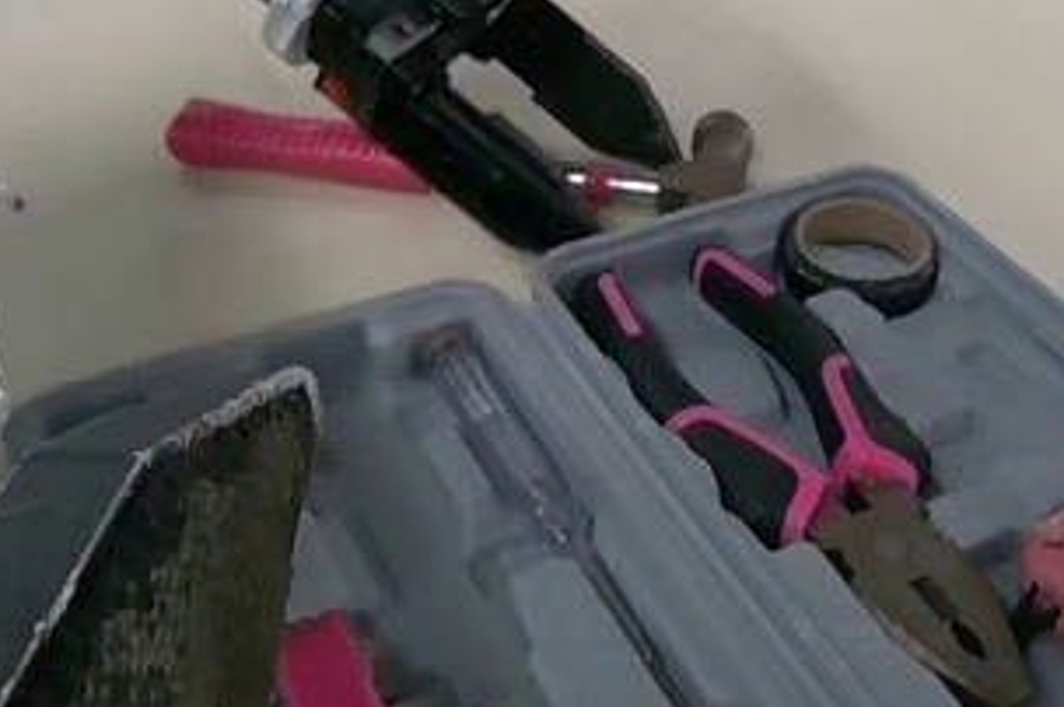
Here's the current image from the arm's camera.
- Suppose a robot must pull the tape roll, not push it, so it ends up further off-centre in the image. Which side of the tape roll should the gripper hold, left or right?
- Right
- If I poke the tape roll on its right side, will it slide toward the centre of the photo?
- Yes
